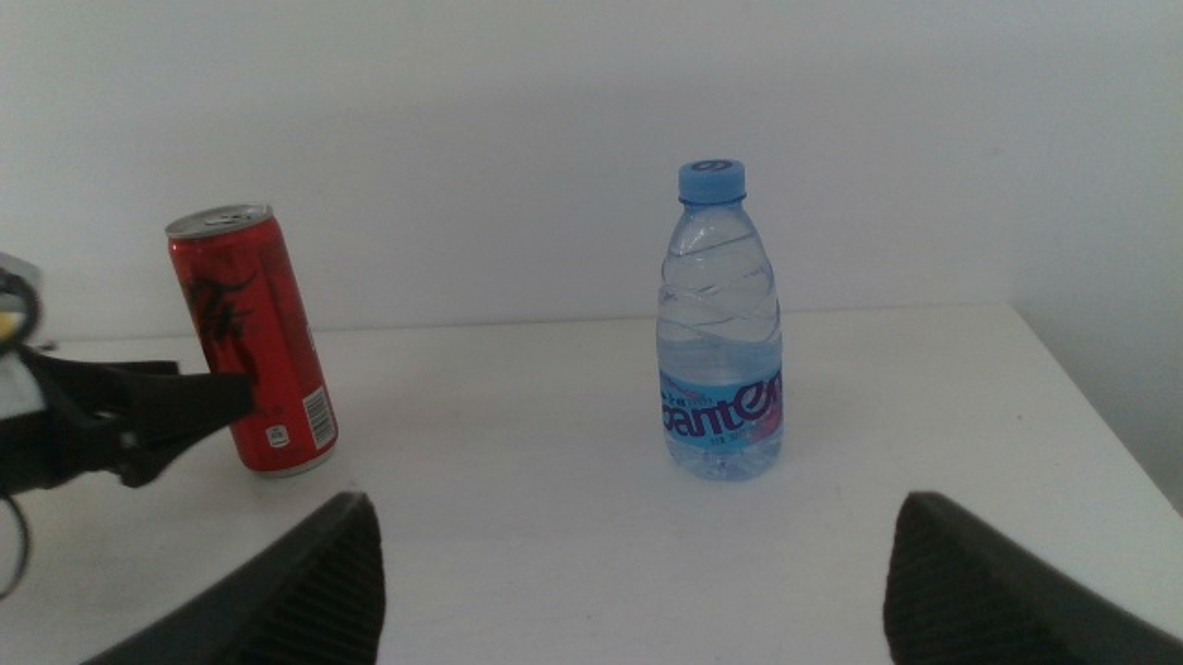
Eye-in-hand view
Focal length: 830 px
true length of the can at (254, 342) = 15.3 cm.
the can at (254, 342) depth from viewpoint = 44.3 cm.
